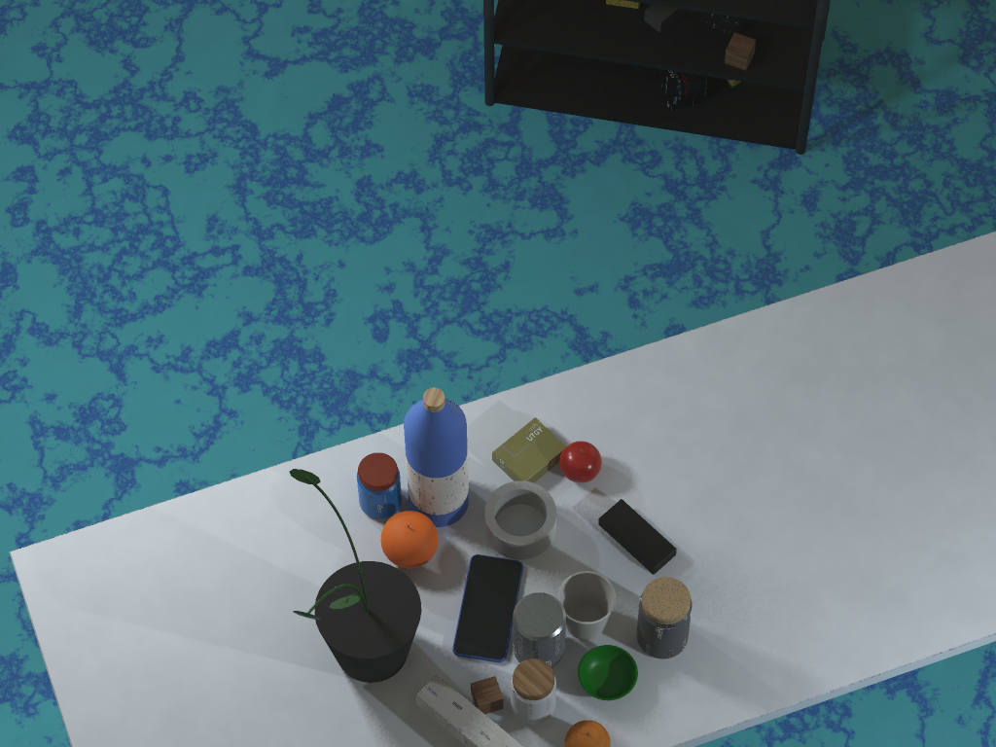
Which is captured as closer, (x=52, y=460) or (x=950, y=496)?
(x=950, y=496)

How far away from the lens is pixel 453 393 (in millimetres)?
5212

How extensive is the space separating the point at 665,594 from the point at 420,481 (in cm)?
38.5

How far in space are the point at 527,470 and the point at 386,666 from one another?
0.388 m

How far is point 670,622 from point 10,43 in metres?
2.137

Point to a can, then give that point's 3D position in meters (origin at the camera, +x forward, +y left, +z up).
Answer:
[539, 628], at (4.092, -0.057, -0.354)

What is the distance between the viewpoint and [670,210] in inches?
212.52

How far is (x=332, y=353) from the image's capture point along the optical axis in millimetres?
5253

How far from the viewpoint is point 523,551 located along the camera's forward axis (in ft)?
13.926

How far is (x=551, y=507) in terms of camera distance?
425.4 cm

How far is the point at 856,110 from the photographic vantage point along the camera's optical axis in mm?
5505

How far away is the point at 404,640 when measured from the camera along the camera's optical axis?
405.8 centimetres

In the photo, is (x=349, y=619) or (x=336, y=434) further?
(x=336, y=434)

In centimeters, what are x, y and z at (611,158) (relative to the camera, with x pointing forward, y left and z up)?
(545.5, -21.0, 39.9)

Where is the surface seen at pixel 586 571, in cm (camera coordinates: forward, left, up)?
(416.7, -12.6, -28.0)

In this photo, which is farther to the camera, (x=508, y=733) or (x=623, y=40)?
(x=623, y=40)

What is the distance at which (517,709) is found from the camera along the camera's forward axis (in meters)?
4.111

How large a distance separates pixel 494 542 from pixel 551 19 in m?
1.425
